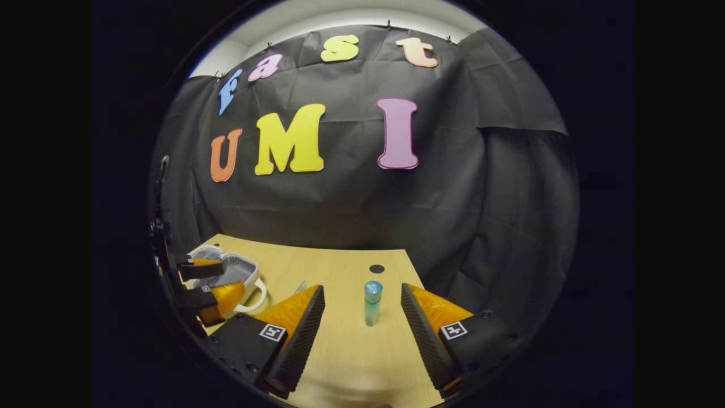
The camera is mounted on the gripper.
Q1. Where along the depth axis is point (x=222, y=161), counting from the camera?
A1. 725 millimetres

Q2. Length of the straight line joining point (x=314, y=228) and point (x=391, y=322)?
A2. 565 millimetres

Q3. Who is nearer to the camera, point (x=314, y=228) or point (x=289, y=291)?
A3. point (x=289, y=291)

